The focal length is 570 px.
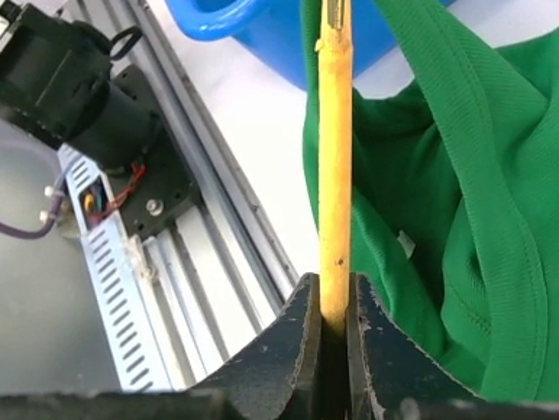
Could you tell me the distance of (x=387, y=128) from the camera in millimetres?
336

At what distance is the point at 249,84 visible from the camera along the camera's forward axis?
1.609ft

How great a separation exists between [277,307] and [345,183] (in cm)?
28.1

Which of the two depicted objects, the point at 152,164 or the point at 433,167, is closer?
the point at 433,167

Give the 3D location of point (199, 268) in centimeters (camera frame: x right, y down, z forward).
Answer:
(-5.9, 4.4, 43.3)

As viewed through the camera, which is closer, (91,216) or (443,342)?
(443,342)

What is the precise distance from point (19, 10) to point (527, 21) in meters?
0.340

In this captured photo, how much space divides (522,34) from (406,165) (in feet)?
0.431

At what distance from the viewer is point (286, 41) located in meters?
0.365

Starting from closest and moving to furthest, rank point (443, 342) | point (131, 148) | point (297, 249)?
point (443, 342), point (297, 249), point (131, 148)

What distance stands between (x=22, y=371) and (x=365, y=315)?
452 millimetres

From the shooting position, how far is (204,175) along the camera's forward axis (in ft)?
1.527

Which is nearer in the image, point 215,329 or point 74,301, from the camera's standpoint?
point 215,329

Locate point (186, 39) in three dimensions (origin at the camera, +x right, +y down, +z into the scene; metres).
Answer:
(-0.090, -0.166, 0.570)

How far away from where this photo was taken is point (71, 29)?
41.8cm

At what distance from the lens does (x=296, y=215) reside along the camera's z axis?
0.406 m

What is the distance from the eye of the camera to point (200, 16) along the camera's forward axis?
34.0 cm

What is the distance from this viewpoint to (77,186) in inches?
21.87

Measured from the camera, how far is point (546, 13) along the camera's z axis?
360 mm

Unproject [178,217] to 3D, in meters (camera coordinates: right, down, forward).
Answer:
(-0.079, 0.006, 0.466)

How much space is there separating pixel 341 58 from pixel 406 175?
9.14 inches

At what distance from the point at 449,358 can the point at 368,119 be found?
0.143m

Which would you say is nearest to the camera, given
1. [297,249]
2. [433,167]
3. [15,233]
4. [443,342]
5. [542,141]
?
[542,141]
